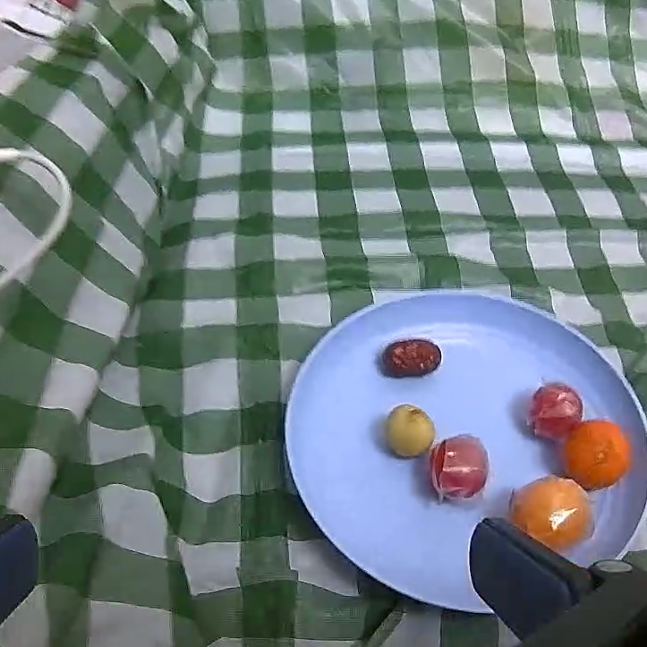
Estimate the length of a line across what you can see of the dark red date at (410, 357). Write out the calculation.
Physical size ≈ 3.6 cm
Opposite edges: (379, 360), (442, 355)
Size in the image = √((442 − 379)² + (360 − 355)²) = 63 px
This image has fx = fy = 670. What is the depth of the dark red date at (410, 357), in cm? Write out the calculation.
Depth = focal length × physical size ÷ size in the image = 670 × 3.6 ÷ 63 = 38.3 cm
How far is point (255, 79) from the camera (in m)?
0.566
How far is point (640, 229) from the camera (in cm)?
44.7
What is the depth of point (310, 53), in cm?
55.1
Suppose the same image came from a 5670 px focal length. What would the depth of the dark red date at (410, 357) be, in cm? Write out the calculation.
Depth = focal length × physical size ÷ size in the image = 5670 × 3.6 ÷ 63 = 324.0 cm
